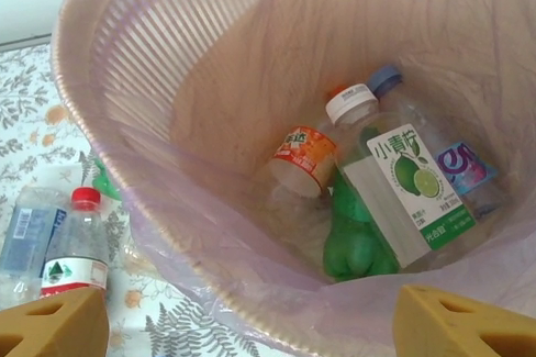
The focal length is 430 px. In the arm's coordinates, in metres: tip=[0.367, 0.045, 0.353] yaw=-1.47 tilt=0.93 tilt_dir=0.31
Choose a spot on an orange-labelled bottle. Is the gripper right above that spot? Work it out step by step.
Orange-labelled bottle: at (304, 157)
Spot straight below the gripper: (283, 319)
Gap right in the picture ≈ -0.021 m (as if seen from straight overhead; perspective puts the point's pixel right of the landing spot)
Gap up in the picture ≈ 0.150 m
Picture right, in the arm's axes = (cos(yaw), sin(yaw)) = (cos(-1.47), sin(-1.47)) = (0.101, -0.995)
Picture up, in the arm's axes = (-sin(yaw), cos(yaw)) = (0.995, 0.101)
Move = gap right × picture right + gap up × picture up = -0.021 × (0.101, -0.995) + 0.150 × (0.995, 0.101) = (0.147, 0.036) m
Goal = tip + move = (0.367, 0.045) + (0.147, 0.036) = (0.514, 0.081) m
Distance to move = √(0.147² + 0.036²) = 0.151 m
Lined up (within 0.02 m)? 0.151 ≥ 0.02, so no
